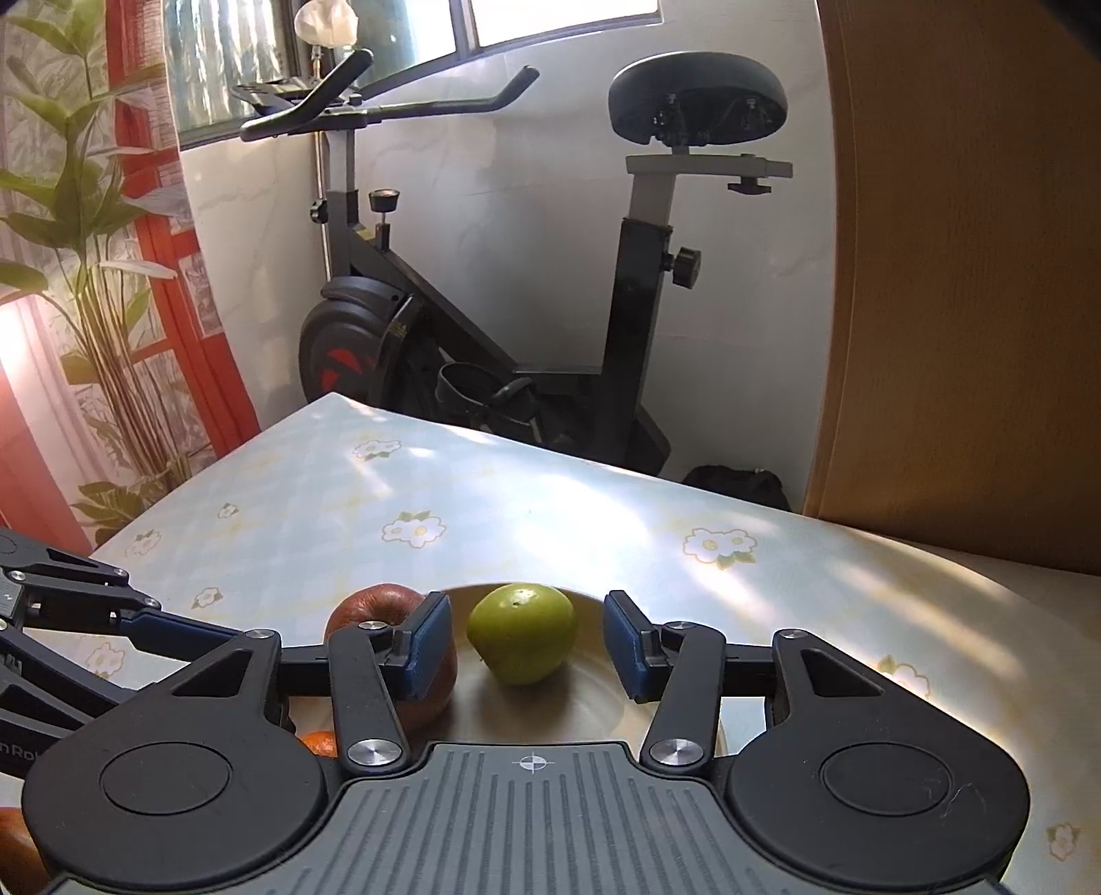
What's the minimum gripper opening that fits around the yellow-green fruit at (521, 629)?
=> Approximately 4.4 centimeters.
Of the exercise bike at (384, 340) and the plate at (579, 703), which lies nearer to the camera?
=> The plate.
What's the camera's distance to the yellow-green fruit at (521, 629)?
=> Approximately 20.3 centimeters.
